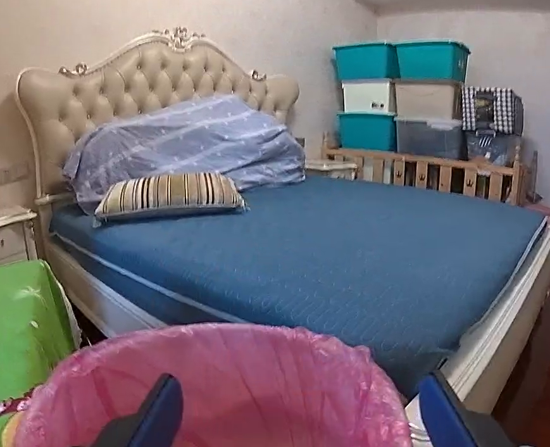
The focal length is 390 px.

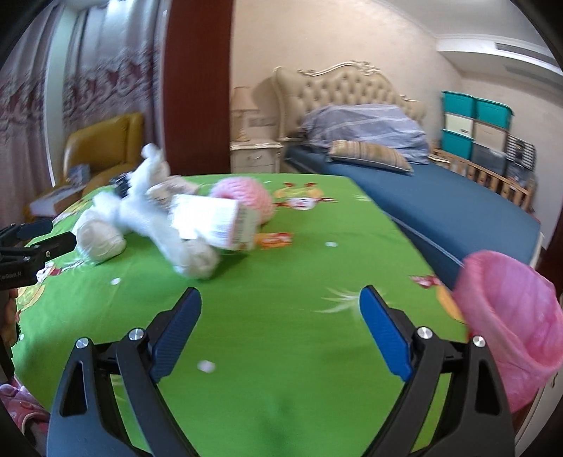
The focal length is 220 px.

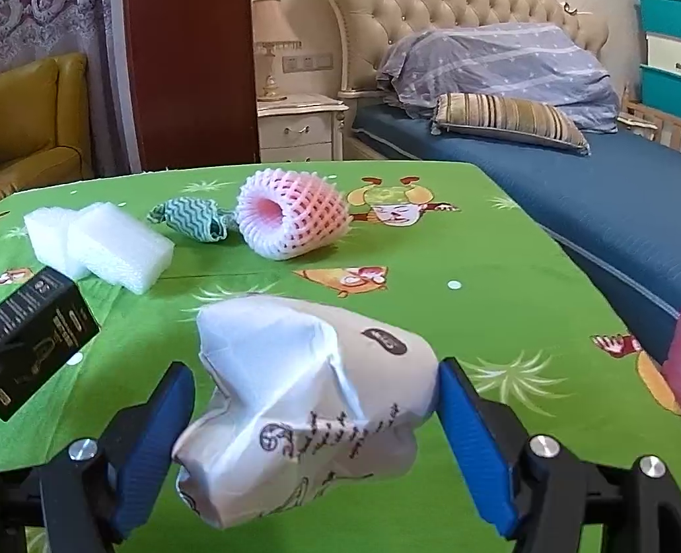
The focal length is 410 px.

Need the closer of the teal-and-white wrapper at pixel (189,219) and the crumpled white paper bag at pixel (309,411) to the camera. the crumpled white paper bag
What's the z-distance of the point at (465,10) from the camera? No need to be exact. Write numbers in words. one hundred eighty-one centimetres
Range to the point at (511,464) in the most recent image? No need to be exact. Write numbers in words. seven centimetres
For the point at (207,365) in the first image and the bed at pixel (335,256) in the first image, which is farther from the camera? the bed at pixel (335,256) in the first image
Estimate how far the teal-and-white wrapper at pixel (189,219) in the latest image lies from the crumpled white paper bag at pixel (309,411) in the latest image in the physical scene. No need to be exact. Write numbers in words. thirty-one centimetres
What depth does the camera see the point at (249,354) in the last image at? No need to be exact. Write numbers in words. ten centimetres
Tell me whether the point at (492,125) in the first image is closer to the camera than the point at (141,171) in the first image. nope
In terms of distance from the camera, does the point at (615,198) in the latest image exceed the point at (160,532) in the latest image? yep
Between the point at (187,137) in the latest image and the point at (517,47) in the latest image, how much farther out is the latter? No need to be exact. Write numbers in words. seventy-three centimetres
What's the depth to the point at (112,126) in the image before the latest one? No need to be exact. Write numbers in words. one hundred fifteen centimetres
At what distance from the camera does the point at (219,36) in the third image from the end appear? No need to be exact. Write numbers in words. two hundred sixty centimetres
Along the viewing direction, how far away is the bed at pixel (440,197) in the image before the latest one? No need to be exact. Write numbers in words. eighty-seven centimetres
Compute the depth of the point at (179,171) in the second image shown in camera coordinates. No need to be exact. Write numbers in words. seventy-eight centimetres
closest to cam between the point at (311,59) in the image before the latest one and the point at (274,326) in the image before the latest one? the point at (274,326) in the image before the latest one
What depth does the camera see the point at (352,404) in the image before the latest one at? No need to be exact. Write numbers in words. eleven centimetres
